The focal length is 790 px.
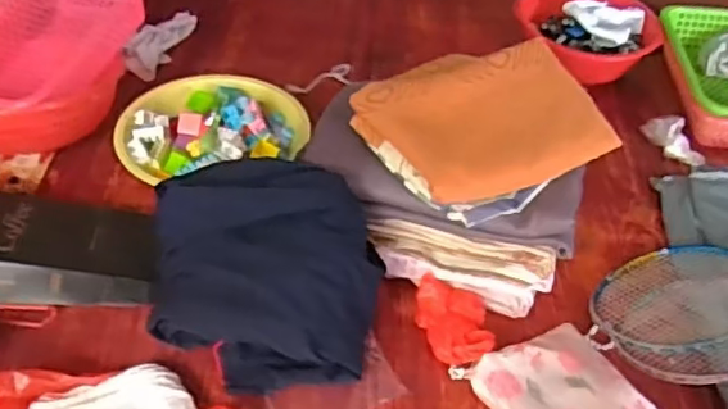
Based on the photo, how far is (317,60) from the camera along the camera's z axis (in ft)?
4.26

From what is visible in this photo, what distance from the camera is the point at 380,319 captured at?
93.1cm

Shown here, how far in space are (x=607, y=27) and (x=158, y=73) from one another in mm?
737

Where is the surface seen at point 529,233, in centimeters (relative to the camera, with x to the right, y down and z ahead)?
(18.8, 3.3, 88.5)

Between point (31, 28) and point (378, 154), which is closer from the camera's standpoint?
point (378, 154)

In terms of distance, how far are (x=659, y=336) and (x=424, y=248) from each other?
0.966ft

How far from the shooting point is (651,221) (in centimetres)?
107.6

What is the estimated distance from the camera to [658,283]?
3.177 feet

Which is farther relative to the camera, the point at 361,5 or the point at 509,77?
the point at 361,5

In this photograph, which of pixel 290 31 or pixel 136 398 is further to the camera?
pixel 290 31

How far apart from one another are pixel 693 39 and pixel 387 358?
0.81 m

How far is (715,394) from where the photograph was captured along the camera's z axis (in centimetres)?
85.7

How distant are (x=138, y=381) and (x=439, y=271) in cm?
35.7

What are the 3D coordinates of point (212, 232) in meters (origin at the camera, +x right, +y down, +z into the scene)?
(-0.159, 0.030, 0.834)

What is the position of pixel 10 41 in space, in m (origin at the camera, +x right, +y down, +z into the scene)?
(-0.516, -0.239, 1.172)

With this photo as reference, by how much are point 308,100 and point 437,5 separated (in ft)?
1.29

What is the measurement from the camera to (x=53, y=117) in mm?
1028

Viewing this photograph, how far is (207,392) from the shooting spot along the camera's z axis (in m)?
0.87

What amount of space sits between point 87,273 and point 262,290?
0.25m

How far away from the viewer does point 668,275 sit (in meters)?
0.97

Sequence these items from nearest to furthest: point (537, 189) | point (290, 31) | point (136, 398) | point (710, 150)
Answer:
point (136, 398), point (537, 189), point (710, 150), point (290, 31)

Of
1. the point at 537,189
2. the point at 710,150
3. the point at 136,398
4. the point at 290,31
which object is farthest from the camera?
the point at 290,31

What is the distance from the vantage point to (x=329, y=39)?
1348mm
